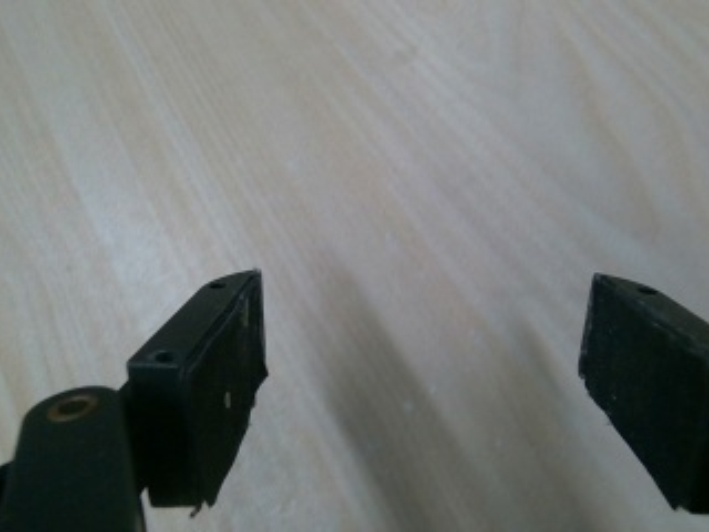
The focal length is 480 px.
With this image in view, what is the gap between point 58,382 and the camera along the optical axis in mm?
137

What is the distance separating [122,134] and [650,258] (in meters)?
0.160

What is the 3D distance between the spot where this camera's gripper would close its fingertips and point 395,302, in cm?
1.9

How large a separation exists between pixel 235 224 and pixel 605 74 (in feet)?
0.387

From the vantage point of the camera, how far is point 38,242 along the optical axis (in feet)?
0.490

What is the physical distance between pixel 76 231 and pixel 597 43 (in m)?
0.168

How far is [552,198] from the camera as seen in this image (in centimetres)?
13.1

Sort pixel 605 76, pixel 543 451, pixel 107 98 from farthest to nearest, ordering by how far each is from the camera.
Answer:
pixel 107 98
pixel 605 76
pixel 543 451

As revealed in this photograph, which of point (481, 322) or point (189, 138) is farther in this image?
point (189, 138)

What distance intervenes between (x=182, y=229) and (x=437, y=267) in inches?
2.97

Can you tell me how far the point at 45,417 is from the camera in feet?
0.206

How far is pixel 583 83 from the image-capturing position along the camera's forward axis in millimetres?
139

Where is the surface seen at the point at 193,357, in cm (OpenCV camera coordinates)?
(-2.2, 1.3, 6.8)

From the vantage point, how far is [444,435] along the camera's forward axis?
12.0 cm

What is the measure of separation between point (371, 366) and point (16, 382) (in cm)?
10.0

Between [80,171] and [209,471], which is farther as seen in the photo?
[80,171]

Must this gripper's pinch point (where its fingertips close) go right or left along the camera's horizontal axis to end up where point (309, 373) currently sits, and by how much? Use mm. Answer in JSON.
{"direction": "left", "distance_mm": 26}

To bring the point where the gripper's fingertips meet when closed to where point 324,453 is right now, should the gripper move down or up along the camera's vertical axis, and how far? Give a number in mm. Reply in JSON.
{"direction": "down", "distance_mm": 41}

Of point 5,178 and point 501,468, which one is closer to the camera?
point 501,468

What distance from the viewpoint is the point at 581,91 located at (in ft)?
0.453

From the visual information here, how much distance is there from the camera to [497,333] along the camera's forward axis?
124mm

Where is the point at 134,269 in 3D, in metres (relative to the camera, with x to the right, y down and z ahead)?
(-0.064, 0.001, 0.143)

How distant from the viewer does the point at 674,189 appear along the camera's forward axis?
0.416 ft

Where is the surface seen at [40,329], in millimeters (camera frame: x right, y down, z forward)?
(-90, 18, 142)

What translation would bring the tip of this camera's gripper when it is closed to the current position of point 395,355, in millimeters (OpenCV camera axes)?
(-3, 17, 15)

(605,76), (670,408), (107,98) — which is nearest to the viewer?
(670,408)

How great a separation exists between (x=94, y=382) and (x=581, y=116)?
0.515 ft
